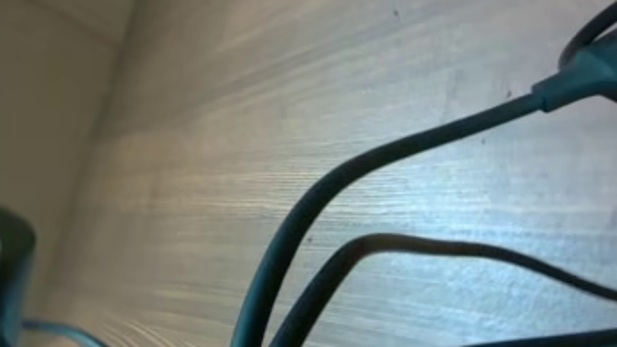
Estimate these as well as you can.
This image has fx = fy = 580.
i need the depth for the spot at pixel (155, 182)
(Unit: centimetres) ~63.7 cm.
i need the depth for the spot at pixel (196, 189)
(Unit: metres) ~0.564 m.
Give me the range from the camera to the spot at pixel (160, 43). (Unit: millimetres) ~756 mm.
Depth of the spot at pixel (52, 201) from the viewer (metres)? ~0.801 m.
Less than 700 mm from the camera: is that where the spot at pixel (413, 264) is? Yes.
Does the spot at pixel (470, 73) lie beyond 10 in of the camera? Yes.
